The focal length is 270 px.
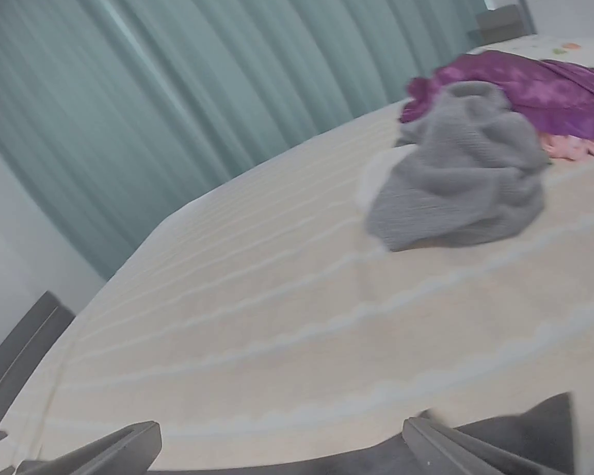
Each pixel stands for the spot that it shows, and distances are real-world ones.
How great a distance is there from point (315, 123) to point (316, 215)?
3.589 feet

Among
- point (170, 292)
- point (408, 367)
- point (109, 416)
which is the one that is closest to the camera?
point (408, 367)

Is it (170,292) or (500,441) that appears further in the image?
(170,292)

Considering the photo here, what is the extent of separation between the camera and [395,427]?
12.4 centimetres

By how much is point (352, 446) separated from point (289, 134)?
143.3 cm

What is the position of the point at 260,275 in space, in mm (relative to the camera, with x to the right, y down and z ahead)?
(-47, 48, 344)

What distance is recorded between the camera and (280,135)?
4.593 feet

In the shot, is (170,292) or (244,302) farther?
(170,292)

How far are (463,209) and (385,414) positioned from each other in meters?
0.171

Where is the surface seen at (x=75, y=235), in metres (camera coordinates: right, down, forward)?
(-1.828, -0.096, 1.818)

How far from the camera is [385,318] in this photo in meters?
0.197

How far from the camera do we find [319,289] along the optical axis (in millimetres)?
263

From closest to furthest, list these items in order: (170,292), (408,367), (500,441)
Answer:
(500,441)
(408,367)
(170,292)

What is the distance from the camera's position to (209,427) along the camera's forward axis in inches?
6.85

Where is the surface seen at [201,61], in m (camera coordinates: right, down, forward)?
(-0.465, -0.923, 1.236)

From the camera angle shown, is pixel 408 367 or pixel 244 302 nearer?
pixel 408 367

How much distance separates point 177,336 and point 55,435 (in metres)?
0.283

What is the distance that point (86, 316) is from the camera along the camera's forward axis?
25.92 inches

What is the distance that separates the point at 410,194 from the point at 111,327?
582 millimetres

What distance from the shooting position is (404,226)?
24.5cm

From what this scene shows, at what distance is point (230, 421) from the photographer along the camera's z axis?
6.82 inches

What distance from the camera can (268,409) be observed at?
17.1 cm

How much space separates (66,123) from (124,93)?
1.697 ft
